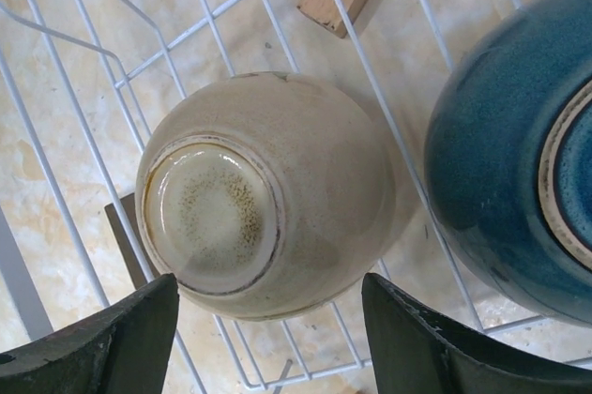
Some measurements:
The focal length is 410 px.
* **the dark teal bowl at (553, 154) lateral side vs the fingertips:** right
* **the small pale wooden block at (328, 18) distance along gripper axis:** 12 cm
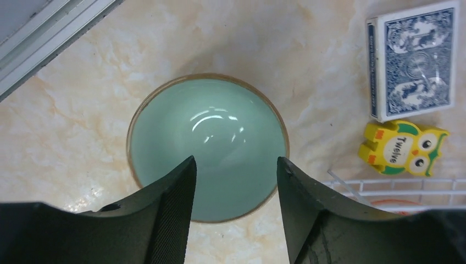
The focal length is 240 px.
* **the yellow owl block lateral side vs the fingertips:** right
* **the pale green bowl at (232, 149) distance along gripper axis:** 4 cm
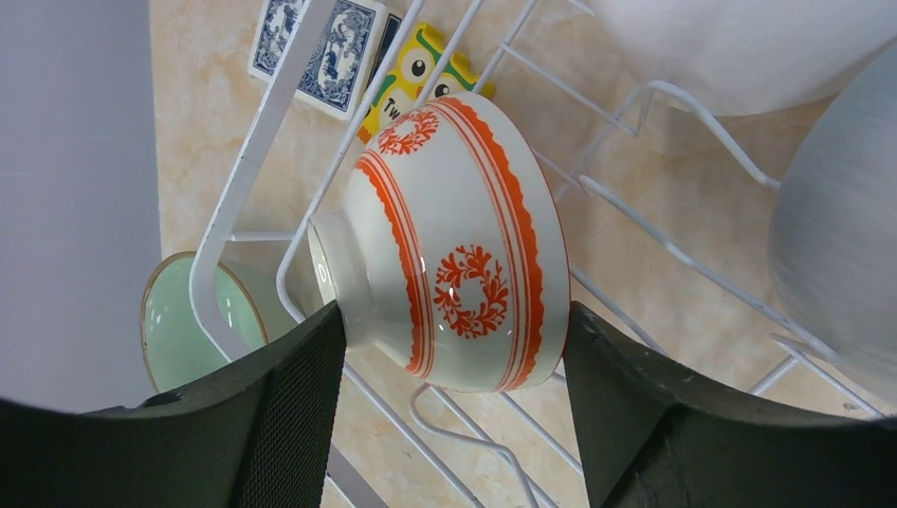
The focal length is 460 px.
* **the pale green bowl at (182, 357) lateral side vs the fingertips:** left
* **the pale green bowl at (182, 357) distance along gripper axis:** 6 cm
